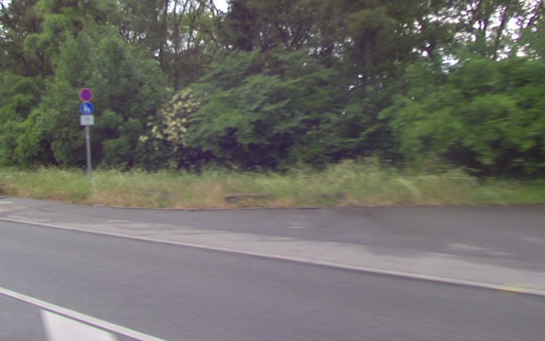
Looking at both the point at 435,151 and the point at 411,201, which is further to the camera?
the point at 435,151

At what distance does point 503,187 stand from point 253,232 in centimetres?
845

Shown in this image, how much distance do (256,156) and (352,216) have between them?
852 centimetres

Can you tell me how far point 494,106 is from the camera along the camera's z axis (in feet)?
49.1

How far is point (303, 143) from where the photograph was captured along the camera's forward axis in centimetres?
1944

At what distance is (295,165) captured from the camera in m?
19.0

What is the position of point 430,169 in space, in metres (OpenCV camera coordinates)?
(4.59, -0.02, 15.71)

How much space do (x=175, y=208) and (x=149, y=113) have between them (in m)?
9.44

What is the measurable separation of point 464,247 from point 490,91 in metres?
10.5

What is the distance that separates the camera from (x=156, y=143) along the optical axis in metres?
21.0

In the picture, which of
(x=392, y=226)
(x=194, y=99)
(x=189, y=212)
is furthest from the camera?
(x=194, y=99)

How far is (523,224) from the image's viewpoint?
10011mm

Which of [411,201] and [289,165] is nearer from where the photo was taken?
[411,201]

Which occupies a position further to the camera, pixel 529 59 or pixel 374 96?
pixel 374 96

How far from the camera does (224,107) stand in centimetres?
2011

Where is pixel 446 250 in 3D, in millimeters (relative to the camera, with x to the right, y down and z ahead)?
(2506, 1128, 7836)

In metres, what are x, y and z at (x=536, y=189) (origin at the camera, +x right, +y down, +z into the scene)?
(6.87, 0.48, 14.32)

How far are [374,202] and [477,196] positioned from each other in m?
2.57

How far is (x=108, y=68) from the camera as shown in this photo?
851 inches

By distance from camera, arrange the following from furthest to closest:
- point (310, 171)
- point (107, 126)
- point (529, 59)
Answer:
point (107, 126), point (310, 171), point (529, 59)

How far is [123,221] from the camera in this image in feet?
39.4

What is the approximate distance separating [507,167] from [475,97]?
2.21m

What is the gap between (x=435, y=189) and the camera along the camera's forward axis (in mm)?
14222
